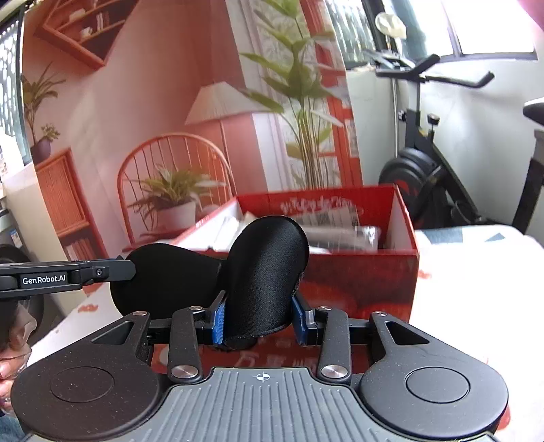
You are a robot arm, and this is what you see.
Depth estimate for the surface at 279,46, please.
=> 28.1 inches
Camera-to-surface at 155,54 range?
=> 25.4 inches
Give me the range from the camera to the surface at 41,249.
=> 42.0 inches
